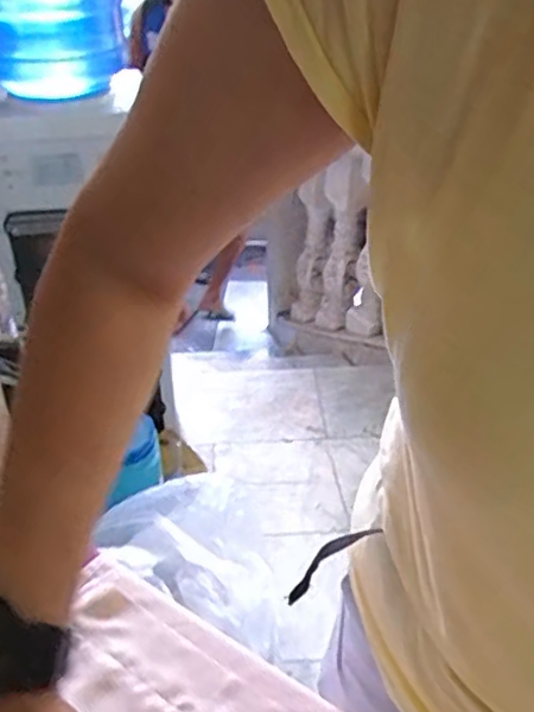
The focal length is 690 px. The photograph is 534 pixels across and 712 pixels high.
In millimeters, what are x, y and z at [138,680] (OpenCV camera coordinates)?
(-91, 227, 502)

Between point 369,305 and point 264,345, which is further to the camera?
point 264,345

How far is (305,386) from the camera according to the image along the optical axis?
2.012 m

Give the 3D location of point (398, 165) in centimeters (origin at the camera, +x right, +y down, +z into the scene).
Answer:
(4.4, -6.5, 23.2)

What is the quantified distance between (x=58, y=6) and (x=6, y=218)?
1.268 ft

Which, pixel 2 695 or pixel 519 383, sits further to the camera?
pixel 2 695

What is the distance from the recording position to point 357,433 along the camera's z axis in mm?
1849

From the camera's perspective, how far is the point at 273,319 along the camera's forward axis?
2.775m

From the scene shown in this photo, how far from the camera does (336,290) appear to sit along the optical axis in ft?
7.928

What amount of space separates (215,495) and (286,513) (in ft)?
1.801

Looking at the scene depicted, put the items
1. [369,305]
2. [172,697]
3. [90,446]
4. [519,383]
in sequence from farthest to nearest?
[369,305] → [172,697] → [90,446] → [519,383]

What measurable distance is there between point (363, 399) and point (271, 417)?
268 mm

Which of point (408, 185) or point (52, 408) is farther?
point (52, 408)

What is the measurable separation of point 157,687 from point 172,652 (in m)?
0.029

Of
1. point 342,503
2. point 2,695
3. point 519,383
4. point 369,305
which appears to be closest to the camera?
point 519,383

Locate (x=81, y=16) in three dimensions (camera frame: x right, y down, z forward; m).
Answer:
(-0.296, -0.541, 1.069)

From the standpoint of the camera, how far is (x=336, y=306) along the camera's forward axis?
95.68 inches

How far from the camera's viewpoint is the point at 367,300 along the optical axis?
230.2 centimetres

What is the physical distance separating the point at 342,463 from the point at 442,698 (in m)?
1.361

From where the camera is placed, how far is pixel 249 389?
2.021 m

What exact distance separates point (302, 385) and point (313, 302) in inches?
24.08

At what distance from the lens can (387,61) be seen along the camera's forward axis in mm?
213

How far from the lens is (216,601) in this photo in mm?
1019
